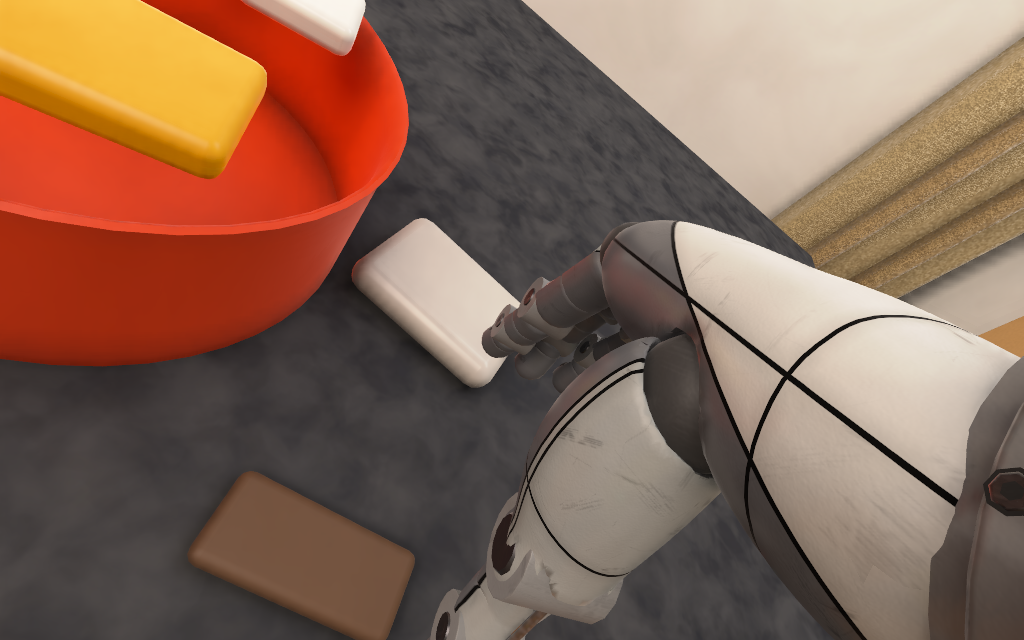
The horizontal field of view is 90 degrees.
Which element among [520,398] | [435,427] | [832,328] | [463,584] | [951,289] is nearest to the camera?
[832,328]

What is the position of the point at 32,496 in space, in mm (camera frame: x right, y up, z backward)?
(-253, -93, -273)

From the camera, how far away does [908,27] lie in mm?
1211

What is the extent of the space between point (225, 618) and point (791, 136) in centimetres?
161.8

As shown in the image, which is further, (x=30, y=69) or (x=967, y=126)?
(x=967, y=126)

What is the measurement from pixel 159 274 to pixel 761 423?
29.8 cm

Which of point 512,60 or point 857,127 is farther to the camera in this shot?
point 857,127

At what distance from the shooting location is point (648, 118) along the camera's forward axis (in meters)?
1.190

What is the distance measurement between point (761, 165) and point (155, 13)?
5.101 feet

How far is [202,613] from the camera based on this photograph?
0.287m

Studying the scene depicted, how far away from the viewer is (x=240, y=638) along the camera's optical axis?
0.290 metres

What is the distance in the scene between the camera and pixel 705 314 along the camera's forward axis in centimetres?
8.4

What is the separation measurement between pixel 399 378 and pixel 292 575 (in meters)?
0.171

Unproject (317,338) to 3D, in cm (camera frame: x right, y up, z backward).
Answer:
(-15.7, -1.5, -41.6)

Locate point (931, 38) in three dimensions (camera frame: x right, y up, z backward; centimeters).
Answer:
(98.7, 66.2, -121.5)

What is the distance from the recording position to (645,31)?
4.403 feet

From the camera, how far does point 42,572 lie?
26.0 centimetres

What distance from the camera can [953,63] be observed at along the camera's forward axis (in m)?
1.236

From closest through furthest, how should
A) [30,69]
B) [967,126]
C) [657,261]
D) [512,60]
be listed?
[657,261] < [30,69] < [512,60] < [967,126]

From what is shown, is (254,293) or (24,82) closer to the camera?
(24,82)

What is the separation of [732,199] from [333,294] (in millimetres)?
1070

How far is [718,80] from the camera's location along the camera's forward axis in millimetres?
1378

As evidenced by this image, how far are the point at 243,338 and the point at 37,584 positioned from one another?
174 mm
